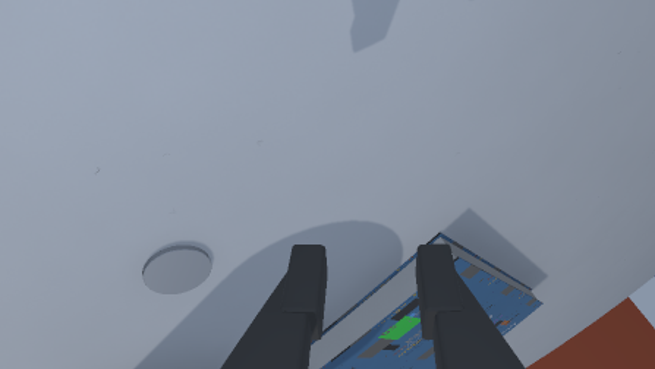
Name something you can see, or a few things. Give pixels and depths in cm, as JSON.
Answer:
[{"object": "coin", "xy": [176, 270], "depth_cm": 13.5}, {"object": "book", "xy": [390, 334], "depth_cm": 21.1}]

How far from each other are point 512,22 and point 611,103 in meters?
0.099

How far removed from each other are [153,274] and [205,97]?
0.200 ft

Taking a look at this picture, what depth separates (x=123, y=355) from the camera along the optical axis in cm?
15.8

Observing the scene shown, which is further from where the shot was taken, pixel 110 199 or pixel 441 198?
pixel 441 198

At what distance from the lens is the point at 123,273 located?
12.9 centimetres

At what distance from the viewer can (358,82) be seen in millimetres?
118

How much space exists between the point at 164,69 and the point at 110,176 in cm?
3.1

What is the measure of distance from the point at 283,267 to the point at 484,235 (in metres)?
0.108

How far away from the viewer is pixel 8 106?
8.1 cm

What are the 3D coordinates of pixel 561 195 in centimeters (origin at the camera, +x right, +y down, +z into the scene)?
(12.8, 0.6, 22.9)

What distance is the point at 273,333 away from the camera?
74 millimetres

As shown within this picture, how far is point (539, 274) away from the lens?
0.312 m

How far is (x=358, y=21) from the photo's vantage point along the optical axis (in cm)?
10.5

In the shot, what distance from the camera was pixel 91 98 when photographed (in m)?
0.089

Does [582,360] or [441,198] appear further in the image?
[582,360]

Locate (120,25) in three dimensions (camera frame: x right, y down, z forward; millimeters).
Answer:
(-42, -31, 82)
